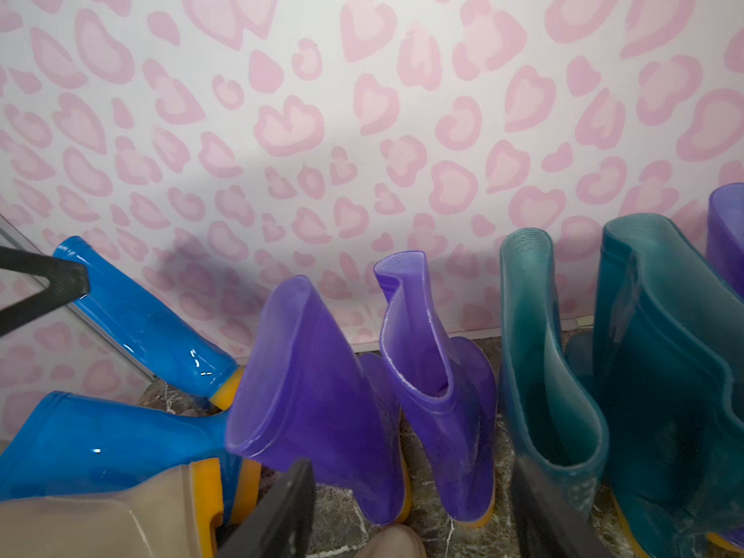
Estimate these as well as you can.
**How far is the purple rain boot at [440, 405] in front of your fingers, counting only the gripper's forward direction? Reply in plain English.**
76 mm from the fingertips.

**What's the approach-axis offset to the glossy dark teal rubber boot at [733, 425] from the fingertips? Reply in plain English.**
37 mm forward.

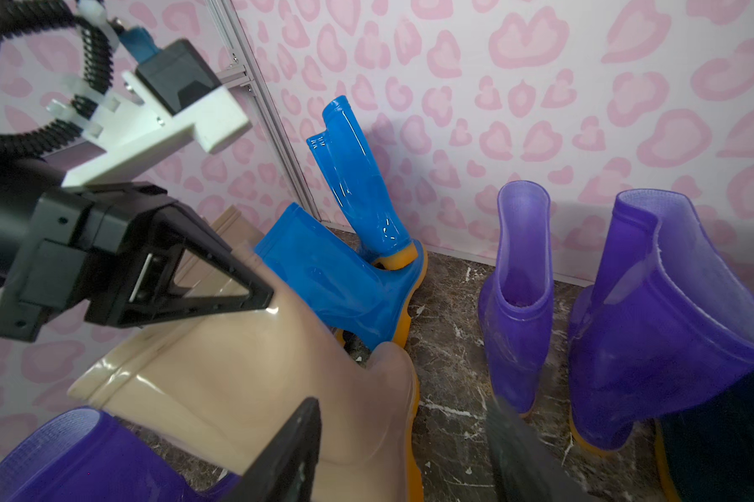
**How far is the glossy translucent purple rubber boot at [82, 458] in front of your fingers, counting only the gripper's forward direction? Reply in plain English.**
50 mm from the fingertips.

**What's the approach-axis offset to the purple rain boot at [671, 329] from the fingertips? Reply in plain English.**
88 mm forward.

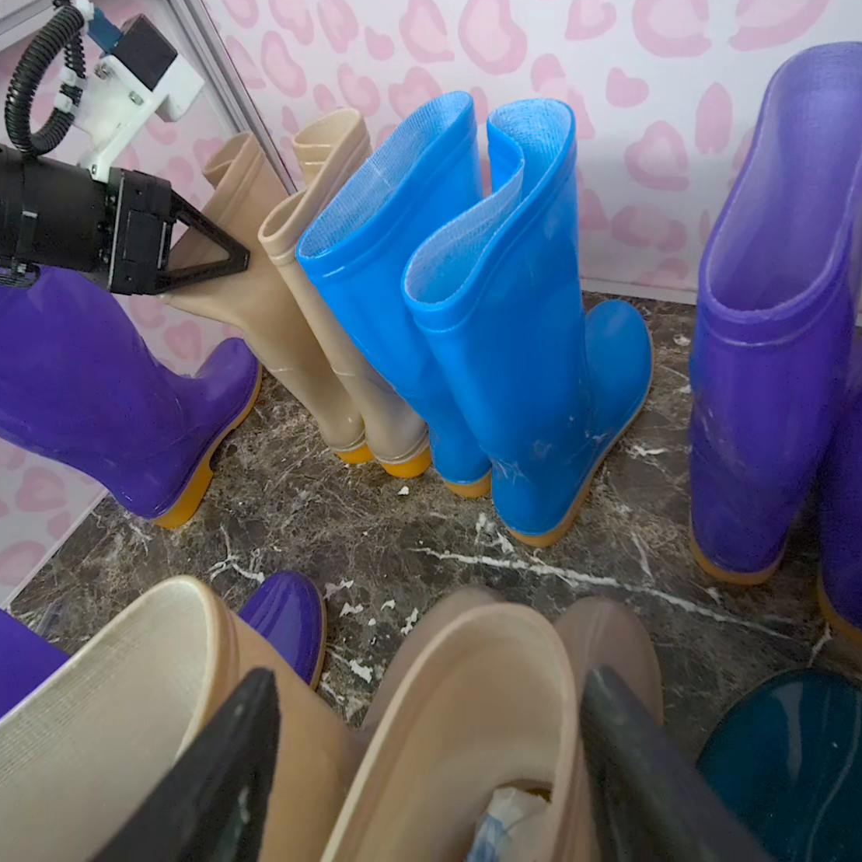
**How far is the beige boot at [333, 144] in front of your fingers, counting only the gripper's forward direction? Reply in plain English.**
353 mm from the fingertips.

